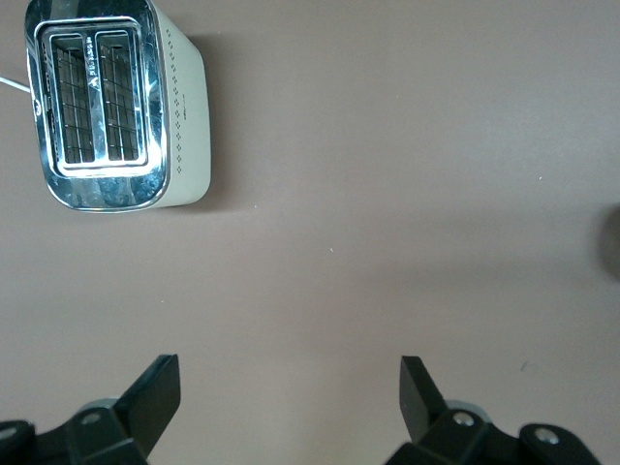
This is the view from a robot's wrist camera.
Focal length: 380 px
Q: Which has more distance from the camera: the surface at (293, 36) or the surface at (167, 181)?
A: The surface at (293, 36).
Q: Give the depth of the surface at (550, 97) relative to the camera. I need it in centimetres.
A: 55.8 cm.
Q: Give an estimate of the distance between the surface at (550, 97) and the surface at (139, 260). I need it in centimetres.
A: 69.5 cm.
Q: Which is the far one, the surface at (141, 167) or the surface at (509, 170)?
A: The surface at (509, 170).
